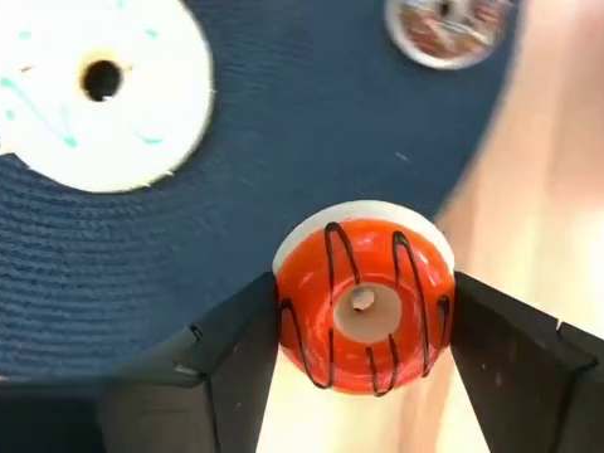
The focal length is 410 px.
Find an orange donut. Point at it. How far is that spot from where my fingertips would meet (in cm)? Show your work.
Where the fingertips would meet: pixel (370, 294), depth ≈ 10.9 cm
Orange donut: pixel (363, 266), depth ≈ 9.2 cm
Ahead = object depth - fingertip depth = 9.2 - 10.9 = -1.7 cm
Right of the fingertips ≈ -0.3 cm
Down from the fingertips ≈ -0.9 cm
Straight-line distance = sqrt(ahead^2 + right^2 + down^2) = sqrt((-1.7)^2 + (-0.3)^2 + (-0.9)^2) = 1.9 cm
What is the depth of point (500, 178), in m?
0.196
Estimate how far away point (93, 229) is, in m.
0.175
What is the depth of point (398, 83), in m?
0.185
